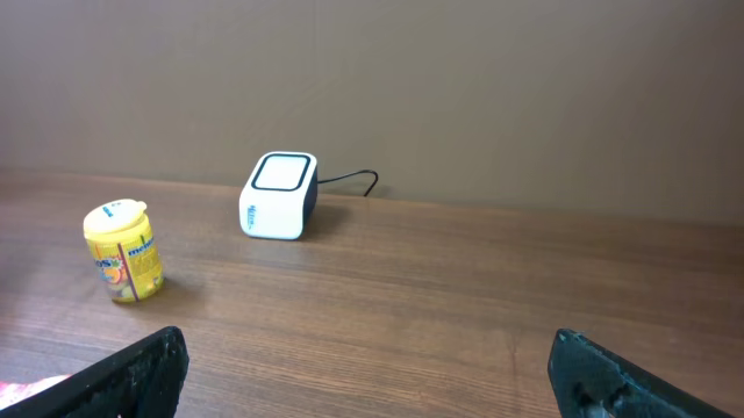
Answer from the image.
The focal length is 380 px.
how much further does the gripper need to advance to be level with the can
About 247 millimetres

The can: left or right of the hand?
Left

